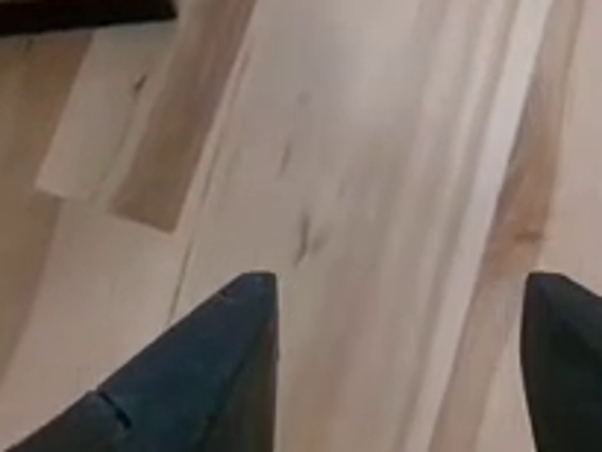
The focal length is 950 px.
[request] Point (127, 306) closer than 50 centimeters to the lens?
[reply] Yes
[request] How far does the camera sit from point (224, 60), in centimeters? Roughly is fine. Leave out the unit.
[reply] 29
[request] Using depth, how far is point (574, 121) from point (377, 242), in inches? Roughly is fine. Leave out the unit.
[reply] 3
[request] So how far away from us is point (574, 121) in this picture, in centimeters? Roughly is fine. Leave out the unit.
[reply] 29
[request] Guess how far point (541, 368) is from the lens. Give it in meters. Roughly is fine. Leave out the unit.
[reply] 0.10
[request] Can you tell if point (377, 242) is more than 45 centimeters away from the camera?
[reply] No
